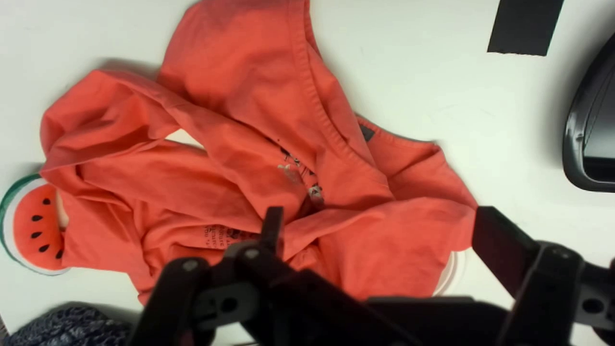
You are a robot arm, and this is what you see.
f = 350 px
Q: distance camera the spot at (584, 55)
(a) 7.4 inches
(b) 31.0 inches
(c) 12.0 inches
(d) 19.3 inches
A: c
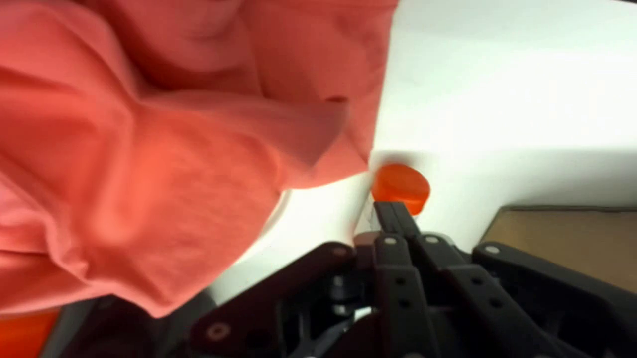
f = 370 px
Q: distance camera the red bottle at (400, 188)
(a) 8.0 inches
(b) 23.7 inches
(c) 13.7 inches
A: a
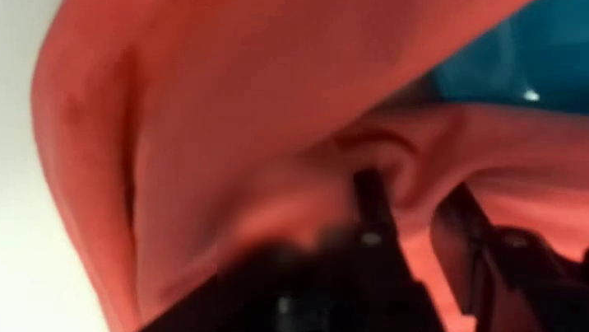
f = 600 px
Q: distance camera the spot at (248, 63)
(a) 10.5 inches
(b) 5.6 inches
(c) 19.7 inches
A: b
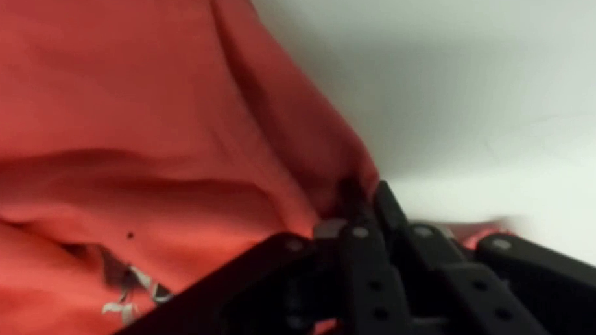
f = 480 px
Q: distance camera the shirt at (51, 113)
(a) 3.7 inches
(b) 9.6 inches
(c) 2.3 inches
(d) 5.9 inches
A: d
